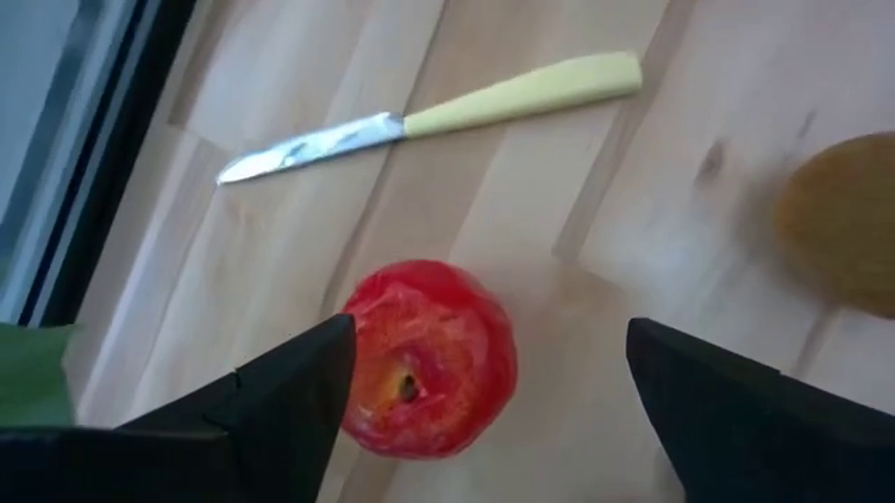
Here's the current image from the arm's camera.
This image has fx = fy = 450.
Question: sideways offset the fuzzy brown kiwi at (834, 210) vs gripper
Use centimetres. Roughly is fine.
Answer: 12cm to the right.

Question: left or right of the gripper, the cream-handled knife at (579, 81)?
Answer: Right.

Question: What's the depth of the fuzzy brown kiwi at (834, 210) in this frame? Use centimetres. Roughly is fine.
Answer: 16cm.

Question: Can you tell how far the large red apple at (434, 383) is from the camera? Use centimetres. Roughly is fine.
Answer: 15cm.

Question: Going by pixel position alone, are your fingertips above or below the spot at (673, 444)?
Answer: Above.

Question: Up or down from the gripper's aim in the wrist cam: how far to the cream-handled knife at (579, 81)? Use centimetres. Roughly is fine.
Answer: 6cm up.

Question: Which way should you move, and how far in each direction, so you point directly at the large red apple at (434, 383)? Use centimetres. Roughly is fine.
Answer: 2cm to the left, then 4cm down.

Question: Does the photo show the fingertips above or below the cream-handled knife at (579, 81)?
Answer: Below.

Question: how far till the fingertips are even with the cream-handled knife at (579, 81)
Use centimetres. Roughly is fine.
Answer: 12cm.

